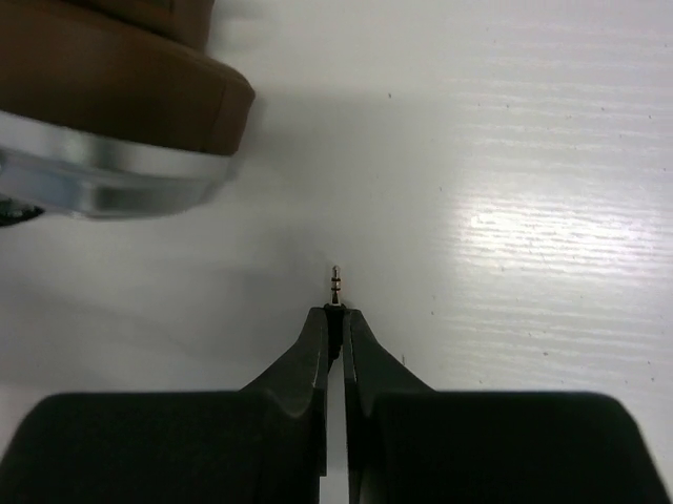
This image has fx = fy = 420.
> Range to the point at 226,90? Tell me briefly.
Roughly 0.110 metres from the viewpoint.
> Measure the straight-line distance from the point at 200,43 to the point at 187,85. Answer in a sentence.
It's about 0.036 metres.
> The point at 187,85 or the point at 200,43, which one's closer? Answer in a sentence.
It looks like the point at 187,85 is nearer.
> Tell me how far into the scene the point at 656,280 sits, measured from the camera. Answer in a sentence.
The point at 656,280 sits about 0.135 metres away.
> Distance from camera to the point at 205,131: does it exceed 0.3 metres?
no
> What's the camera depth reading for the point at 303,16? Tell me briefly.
0.142 metres from the camera.
